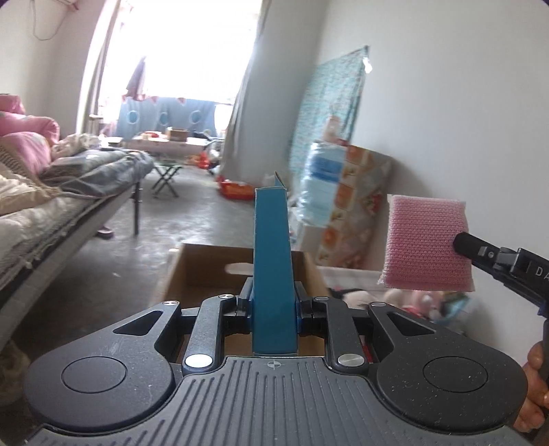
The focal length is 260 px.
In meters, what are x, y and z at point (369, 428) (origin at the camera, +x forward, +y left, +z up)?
(0.037, -0.019, -0.041)

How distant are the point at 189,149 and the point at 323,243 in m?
1.89

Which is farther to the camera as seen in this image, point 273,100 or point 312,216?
point 273,100

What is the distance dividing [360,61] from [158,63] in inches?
117.71

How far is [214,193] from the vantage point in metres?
2.50

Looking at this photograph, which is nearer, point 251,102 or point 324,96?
point 324,96

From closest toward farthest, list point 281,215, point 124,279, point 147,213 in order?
point 281,215 < point 124,279 < point 147,213

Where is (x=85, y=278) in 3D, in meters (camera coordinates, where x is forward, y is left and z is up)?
(0.958, 0.905, -0.249)

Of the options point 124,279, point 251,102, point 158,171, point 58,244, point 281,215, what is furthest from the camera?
point 251,102

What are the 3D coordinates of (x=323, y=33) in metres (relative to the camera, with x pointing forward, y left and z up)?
(2.042, -0.474, 1.950)

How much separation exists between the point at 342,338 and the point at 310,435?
0.124 ft

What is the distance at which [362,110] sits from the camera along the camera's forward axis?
1271 millimetres

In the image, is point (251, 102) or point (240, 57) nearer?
point (251, 102)

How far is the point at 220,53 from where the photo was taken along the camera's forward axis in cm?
296.9

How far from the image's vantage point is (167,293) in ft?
1.27

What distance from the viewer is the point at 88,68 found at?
6.278ft

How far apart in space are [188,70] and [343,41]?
2.42 metres

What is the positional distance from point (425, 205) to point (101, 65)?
354.5 centimetres

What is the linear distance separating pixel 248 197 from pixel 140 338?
245.4 centimetres

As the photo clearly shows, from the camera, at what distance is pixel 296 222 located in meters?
1.32

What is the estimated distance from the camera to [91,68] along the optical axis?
6.459ft

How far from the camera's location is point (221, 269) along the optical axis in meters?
0.55

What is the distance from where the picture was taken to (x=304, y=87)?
91.43 inches
